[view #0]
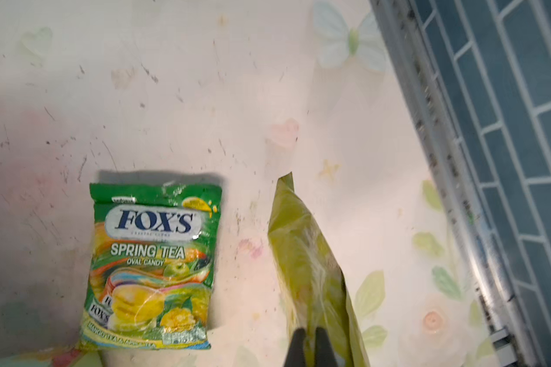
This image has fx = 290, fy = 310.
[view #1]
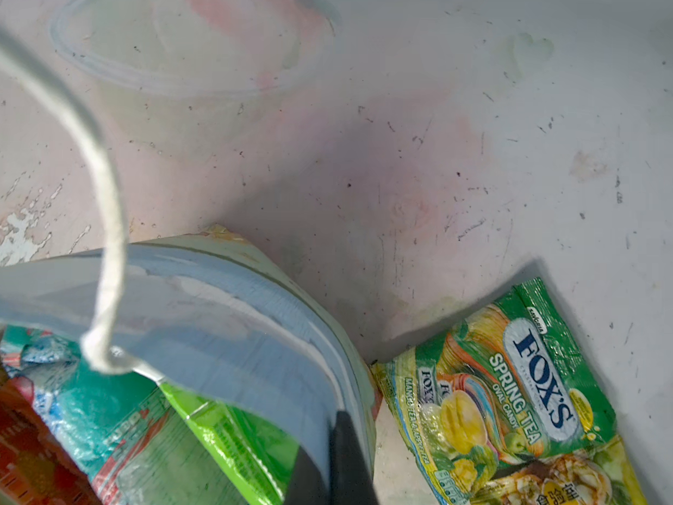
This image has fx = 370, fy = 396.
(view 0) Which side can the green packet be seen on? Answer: left
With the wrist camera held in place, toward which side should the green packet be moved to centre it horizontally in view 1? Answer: left
